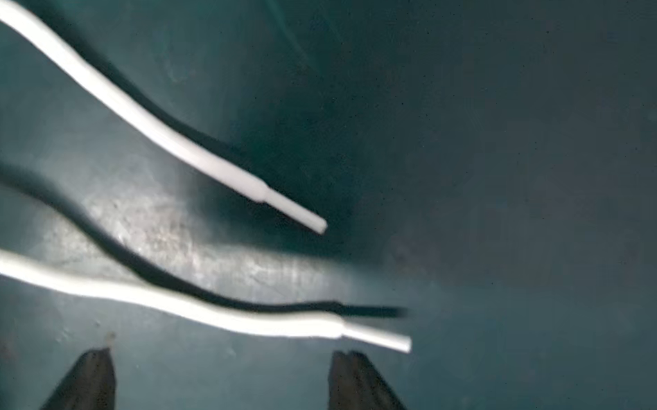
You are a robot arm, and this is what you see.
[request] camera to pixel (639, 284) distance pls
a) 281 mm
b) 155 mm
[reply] b
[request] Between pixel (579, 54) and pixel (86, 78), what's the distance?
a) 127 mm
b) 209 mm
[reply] a
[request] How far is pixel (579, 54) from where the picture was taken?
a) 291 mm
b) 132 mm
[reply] b
